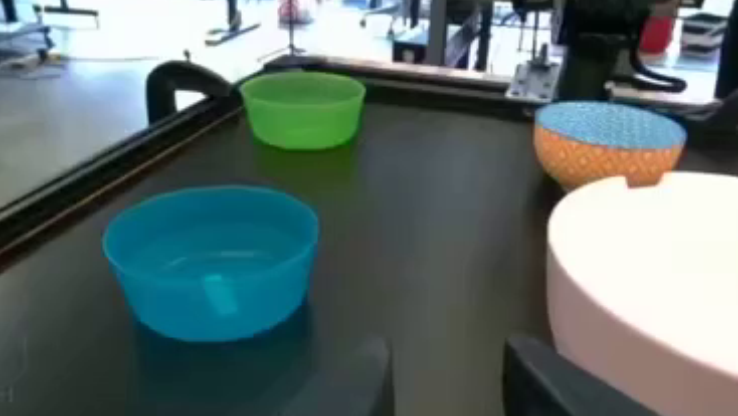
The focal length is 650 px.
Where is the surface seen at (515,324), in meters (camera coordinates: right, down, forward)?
(0.082, 0.065, 0.356)

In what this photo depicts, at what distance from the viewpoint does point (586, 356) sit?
0.248m

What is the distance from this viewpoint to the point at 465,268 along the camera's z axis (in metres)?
0.418

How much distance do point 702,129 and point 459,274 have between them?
1.318 feet

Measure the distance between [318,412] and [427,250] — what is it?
36.5cm

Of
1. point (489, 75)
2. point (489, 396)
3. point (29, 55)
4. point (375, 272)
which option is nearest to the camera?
point (489, 396)

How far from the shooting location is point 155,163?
55.7 cm

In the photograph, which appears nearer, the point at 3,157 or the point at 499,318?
the point at 499,318

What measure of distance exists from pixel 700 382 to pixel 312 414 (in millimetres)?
174

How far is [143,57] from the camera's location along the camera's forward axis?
3741 millimetres

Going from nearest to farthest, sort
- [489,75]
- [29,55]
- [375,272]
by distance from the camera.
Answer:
[375,272] → [489,75] → [29,55]

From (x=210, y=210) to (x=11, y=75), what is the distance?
3.683 meters

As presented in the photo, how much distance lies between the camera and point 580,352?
252 millimetres

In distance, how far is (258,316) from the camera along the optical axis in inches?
13.51

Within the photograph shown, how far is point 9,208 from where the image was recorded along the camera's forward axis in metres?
0.434

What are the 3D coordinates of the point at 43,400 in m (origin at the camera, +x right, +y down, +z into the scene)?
(-0.149, 0.088, 0.295)

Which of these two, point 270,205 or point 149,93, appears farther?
point 149,93

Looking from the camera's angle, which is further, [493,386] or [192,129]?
[192,129]

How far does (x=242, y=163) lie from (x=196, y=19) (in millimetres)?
3840

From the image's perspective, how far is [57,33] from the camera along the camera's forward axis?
12.982ft

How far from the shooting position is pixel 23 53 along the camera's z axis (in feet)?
11.752

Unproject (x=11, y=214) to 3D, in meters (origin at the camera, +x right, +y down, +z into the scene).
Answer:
(-0.232, 0.004, 0.428)

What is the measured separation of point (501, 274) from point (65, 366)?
254 millimetres
